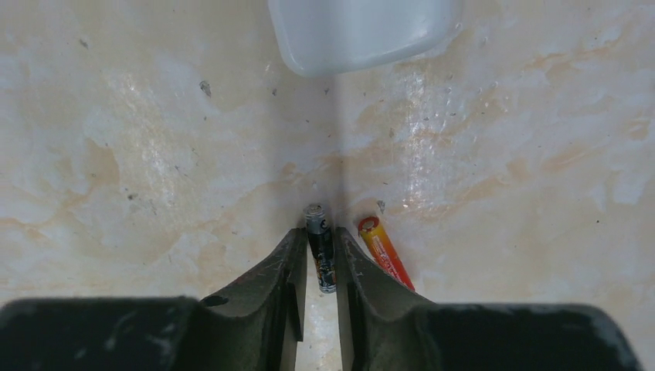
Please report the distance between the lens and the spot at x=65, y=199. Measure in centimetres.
14.4 centimetres, roughly.
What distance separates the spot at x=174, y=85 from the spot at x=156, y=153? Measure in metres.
The distance is about 0.030 metres.
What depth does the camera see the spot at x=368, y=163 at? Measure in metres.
I'd estimate 0.137 metres.
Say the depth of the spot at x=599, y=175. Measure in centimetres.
It's roughly 13.8 centimetres from the lens.
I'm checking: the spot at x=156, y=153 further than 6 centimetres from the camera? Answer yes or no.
Yes.
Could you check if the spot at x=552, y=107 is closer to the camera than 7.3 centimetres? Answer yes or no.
No.
